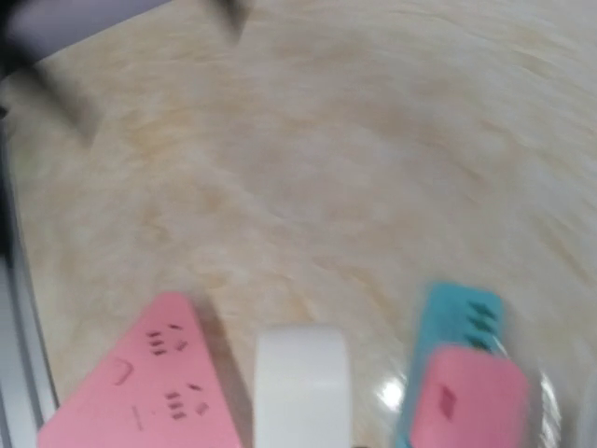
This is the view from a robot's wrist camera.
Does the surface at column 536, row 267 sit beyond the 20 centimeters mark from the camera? yep
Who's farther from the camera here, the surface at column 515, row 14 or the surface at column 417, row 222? The surface at column 515, row 14 is more distant.
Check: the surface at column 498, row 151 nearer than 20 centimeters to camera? nope
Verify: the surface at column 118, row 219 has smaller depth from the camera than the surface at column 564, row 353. nope
